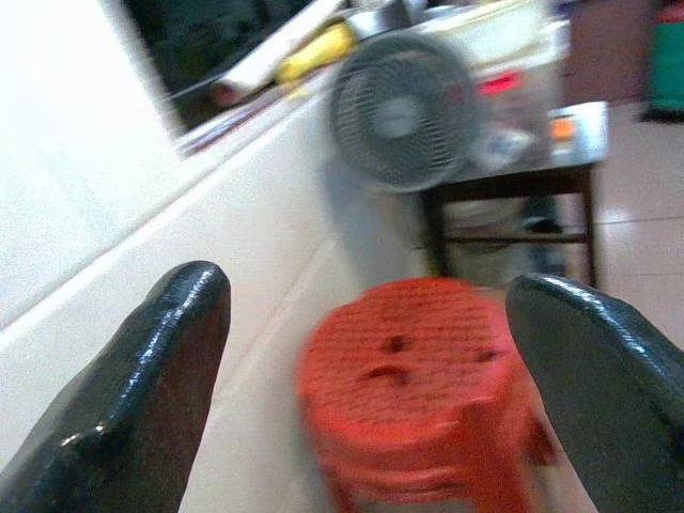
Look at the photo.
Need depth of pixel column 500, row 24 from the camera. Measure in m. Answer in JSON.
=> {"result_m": 0.811}
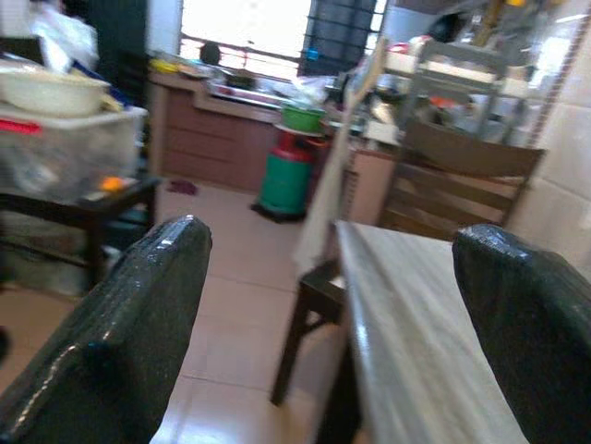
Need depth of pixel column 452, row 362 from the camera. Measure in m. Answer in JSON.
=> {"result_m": 0.309}
